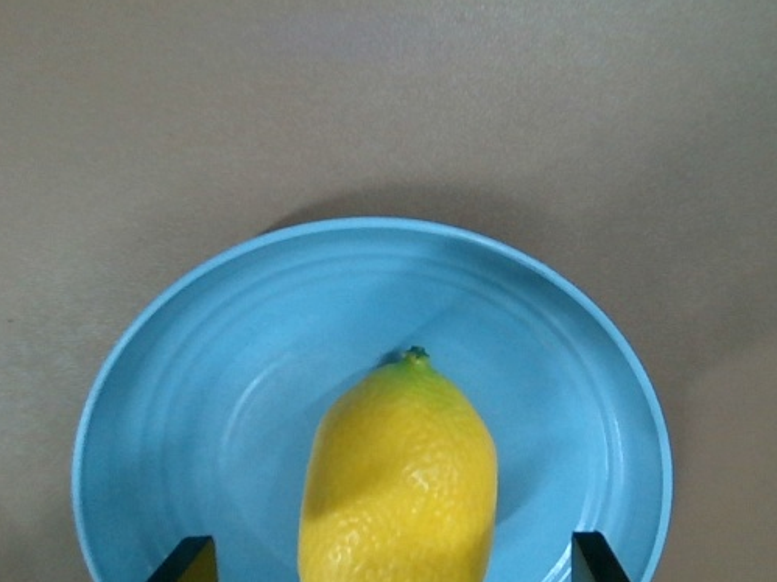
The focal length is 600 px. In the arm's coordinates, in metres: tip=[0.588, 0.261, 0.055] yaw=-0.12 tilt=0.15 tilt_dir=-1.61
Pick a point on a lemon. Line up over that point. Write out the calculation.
Lemon: pixel (397, 511)
Going straight down, the gripper lands at: (395, 542)
Offset right in the picture ≈ 0.002 m
Offset up in the picture ≈ 0.019 m
Picture right, in the arm's axes = (cos(yaw), sin(yaw)) = (cos(-0.12), sin(-0.12)) = (0.993, -0.120)
Picture up, in the arm's axes = (-sin(yaw), cos(yaw)) = (0.120, 0.993)
Move = offset right * picture right + offset up * picture up = 0.002 * (0.993, -0.120) + 0.019 * (0.120, 0.993) = (0.004, 0.019) m
Goal = tip + move = (0.588, 0.261) + (0.004, 0.019) = (0.592, 0.280) m
Length of the move = sqrt(0.004^2 + 0.019^2) = 0.019 m
Lined up before the move (within 0.02 m)? 0.019 < 0.02, so yes
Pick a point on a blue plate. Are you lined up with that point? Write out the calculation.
Blue plate: pixel (210, 394)
Going straight down, the gripper lands at: (395, 542)
Offset right in the picture ≈ -0.061 m
Offset up in the picture ≈ 0.027 m
Picture right, in the arm's axes = (cos(yaw), sin(yaw)) = (cos(-0.12), sin(-0.12)) = (0.993, -0.120)
Picture up, in the arm's axes = (-sin(yaw), cos(yaw)) = (0.120, 0.993)
Move = offset right * picture right + offset up * picture up = -0.061 * (0.993, -0.120) + 0.027 * (0.120, 0.993) = (-0.057, 0.034) m
Goal = tip + move = (0.588, 0.261) + (-0.057, 0.034) = (0.531, 0.295) m
Length of the move = sqrt((-0.057)^2 + 0.034^2) = 0.066 m
Lined up (within 0.02 m)? 0.066 >= 0.02, so no
